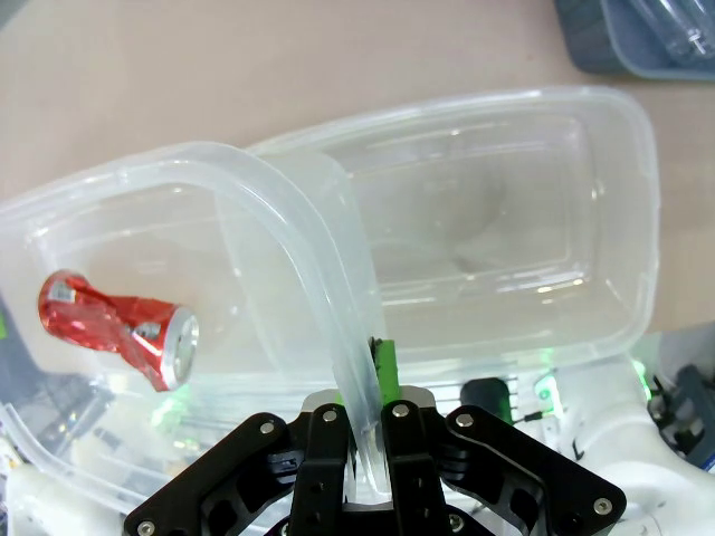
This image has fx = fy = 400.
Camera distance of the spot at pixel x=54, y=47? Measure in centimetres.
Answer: Close to 35.9cm.
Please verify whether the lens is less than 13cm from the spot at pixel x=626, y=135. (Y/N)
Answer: N.
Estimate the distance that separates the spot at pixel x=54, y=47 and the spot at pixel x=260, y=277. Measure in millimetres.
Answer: Straight line: 427mm.
